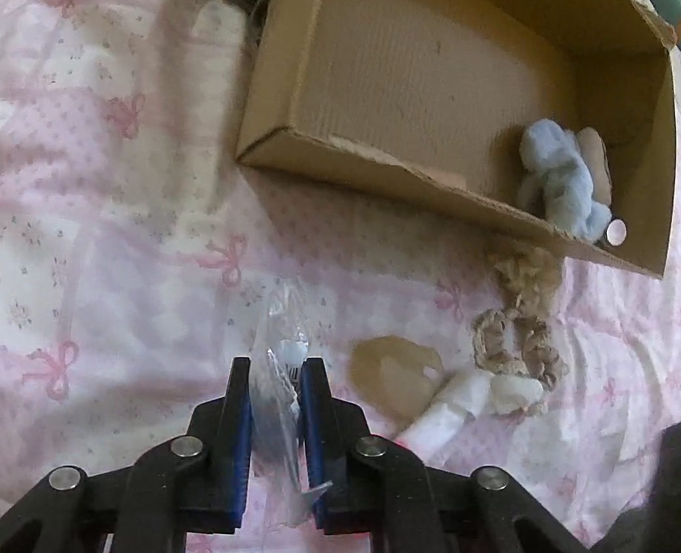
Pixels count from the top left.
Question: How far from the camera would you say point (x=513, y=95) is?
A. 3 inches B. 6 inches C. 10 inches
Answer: C.

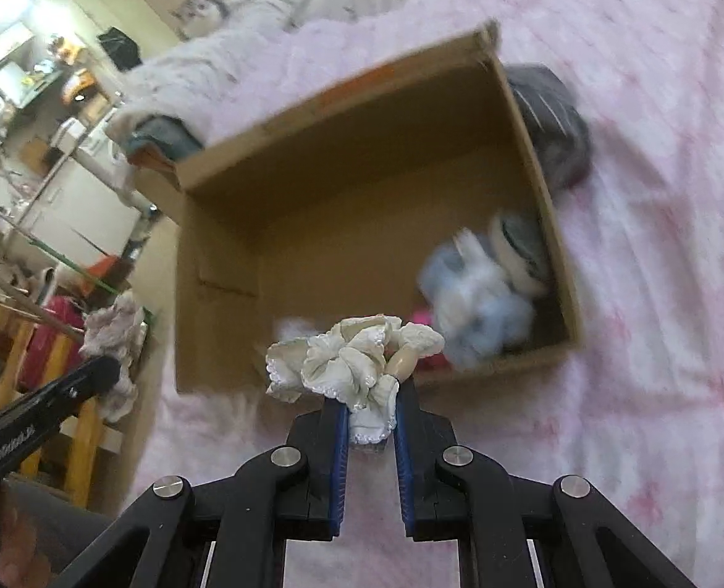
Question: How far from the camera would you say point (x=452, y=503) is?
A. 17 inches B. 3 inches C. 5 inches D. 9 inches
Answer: B.

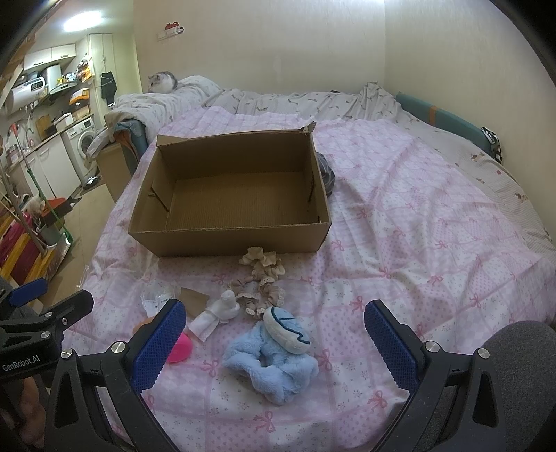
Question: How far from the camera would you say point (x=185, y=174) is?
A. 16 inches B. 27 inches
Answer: A.

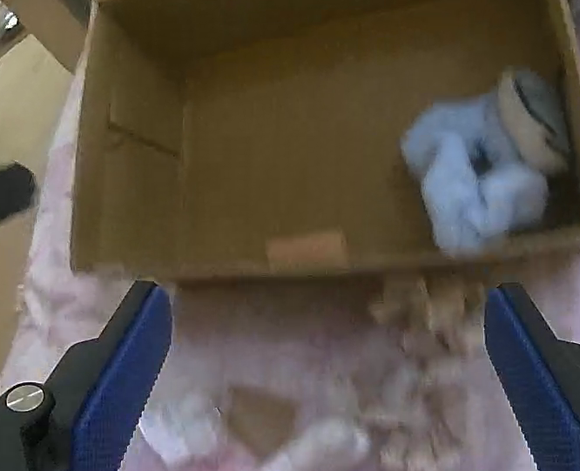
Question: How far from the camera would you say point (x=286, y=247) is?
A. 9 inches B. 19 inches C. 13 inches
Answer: C.

